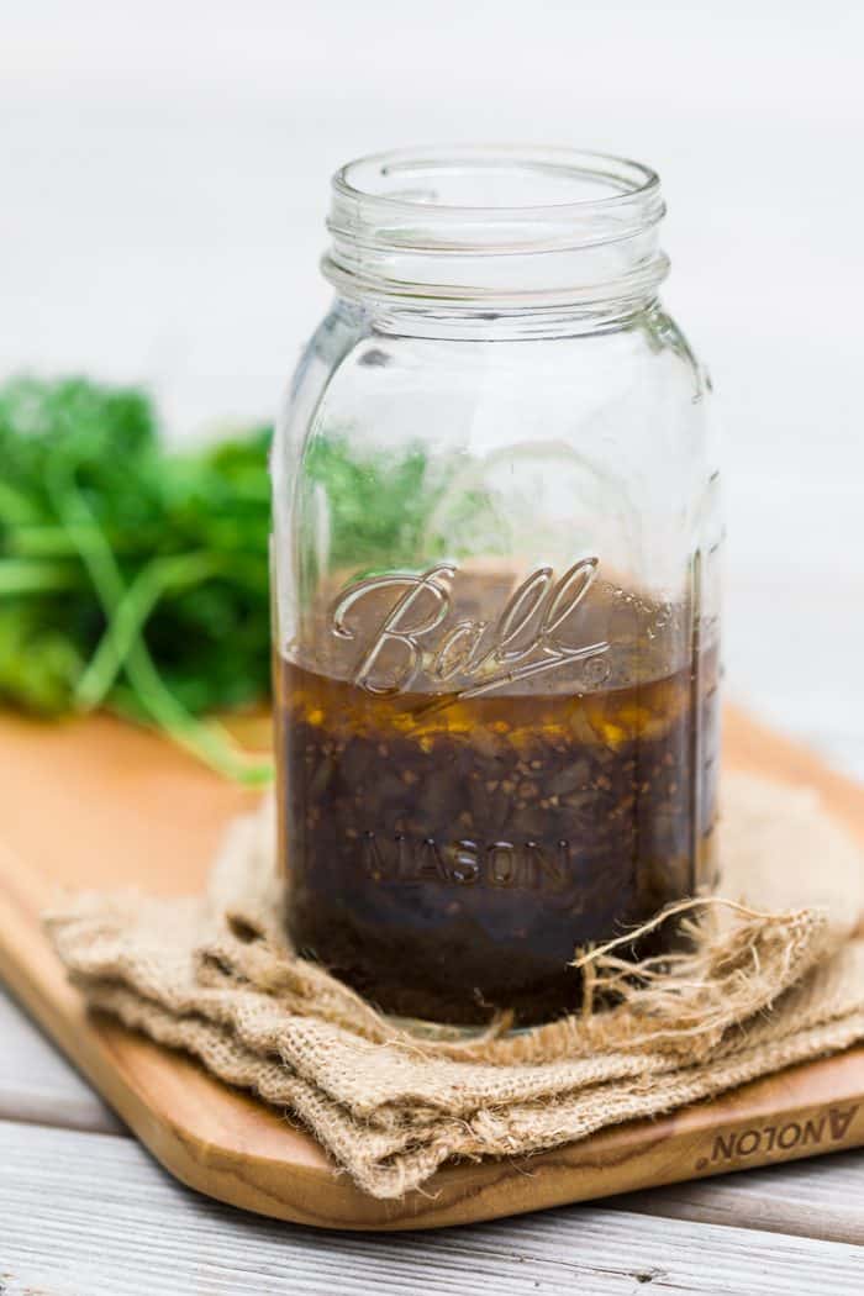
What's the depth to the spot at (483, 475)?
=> Seen from the camera, the spot at (483, 475) lies at a depth of 61.2 centimeters.
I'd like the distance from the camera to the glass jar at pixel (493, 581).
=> Looking through the camera, the glass jar at pixel (493, 581) is about 64.2 centimeters away.
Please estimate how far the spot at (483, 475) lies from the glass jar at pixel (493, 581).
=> distance from the spot at (483, 475) to the glass jar at pixel (493, 581) is roughly 3.7 centimeters
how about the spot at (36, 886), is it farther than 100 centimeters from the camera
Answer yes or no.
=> No.
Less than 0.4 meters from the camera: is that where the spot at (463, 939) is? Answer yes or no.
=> No.
